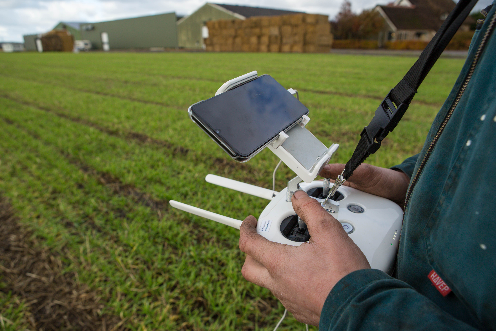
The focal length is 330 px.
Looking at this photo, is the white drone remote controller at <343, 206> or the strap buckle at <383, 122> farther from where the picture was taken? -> the white drone remote controller
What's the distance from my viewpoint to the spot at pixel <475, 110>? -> 10.0 in
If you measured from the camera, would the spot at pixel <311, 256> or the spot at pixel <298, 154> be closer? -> the spot at pixel <311, 256>
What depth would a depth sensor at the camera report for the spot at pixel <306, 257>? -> 12.6 in
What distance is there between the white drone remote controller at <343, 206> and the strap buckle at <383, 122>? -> 4.9 in
